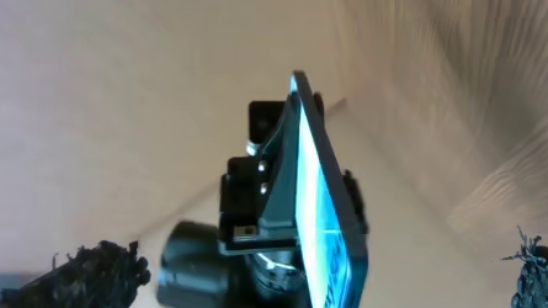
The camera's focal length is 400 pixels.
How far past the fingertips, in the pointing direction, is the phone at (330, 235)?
0.058 m from the fingertips.

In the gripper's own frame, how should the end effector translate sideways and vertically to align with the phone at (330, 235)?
The gripper should go 0.001 m to the left and 0.041 m down.

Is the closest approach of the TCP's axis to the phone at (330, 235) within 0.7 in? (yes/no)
no

